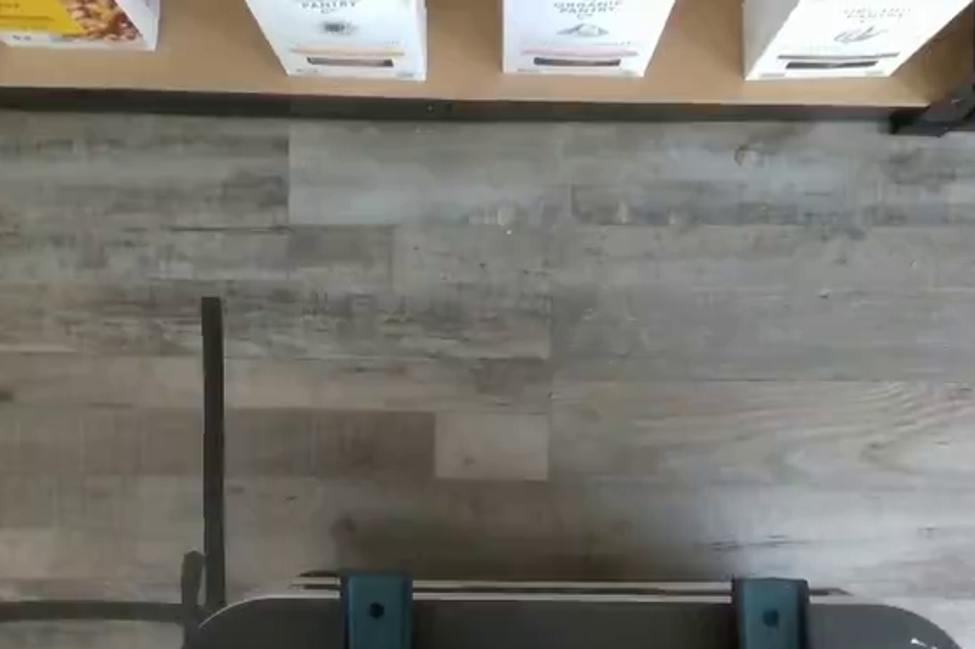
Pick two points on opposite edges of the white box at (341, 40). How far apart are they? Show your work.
Physical size: about 12.3 cm
Edges: (268, 40), (424, 40)
Size in pixels = 424 - 268 = 156 px
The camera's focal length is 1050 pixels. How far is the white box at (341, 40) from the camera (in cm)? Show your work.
Depth = focal length * physical size / size in pixels = 1050 * 12.3 / 156 = 82.8 cm
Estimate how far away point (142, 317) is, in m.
0.997
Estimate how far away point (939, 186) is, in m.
0.968
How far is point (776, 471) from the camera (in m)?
0.974
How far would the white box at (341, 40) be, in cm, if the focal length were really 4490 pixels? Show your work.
Depth = focal length * physical size / size in pixels = 4490 * 12.3 / 156 = 354.0 cm
